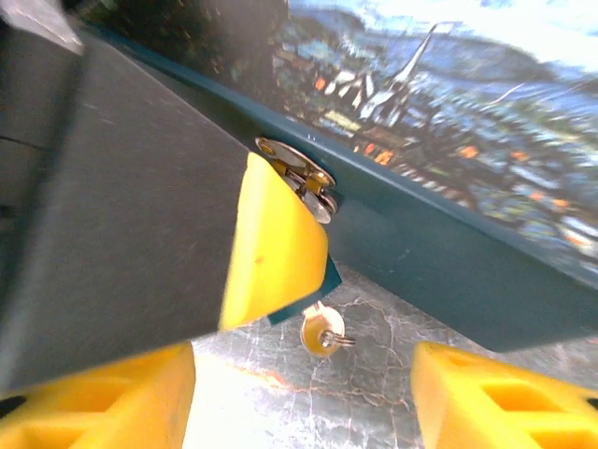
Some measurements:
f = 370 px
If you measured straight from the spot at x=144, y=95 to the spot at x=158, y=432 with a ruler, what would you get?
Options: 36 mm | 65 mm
65 mm
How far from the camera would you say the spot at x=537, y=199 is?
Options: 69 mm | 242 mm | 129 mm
69 mm
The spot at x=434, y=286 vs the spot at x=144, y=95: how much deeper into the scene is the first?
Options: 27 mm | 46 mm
46 mm
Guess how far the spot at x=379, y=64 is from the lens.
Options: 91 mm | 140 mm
91 mm
